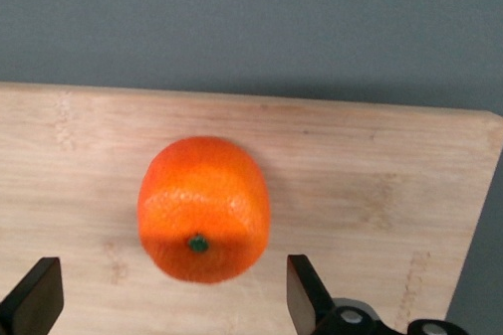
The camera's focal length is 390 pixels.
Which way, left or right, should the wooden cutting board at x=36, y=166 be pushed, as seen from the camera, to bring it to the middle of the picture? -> Right.
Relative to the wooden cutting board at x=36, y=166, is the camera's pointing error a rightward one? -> Yes.
